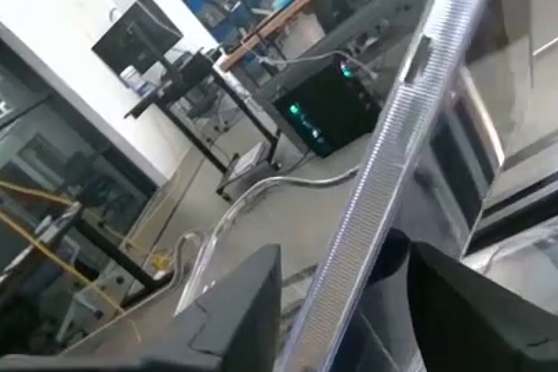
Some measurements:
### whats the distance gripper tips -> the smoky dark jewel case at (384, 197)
23 mm.

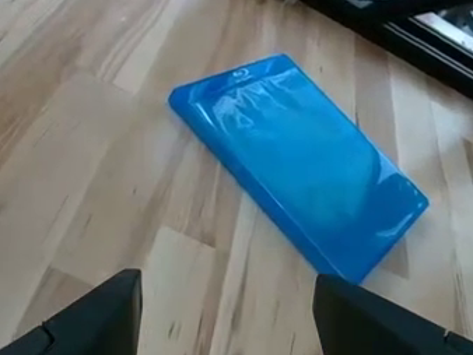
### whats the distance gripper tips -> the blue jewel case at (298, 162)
224 mm.

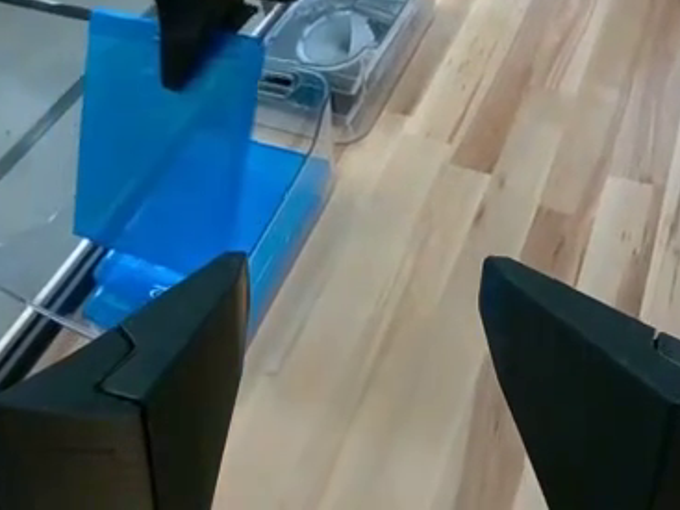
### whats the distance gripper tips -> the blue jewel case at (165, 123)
349 mm.

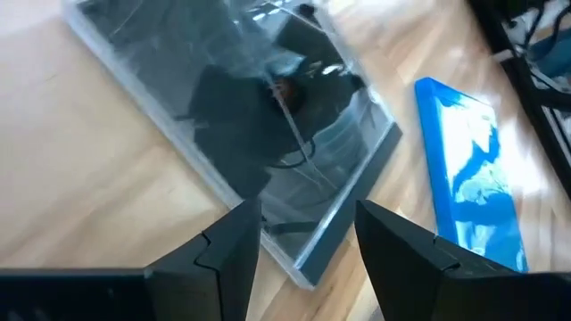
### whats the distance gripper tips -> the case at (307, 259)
44 mm.

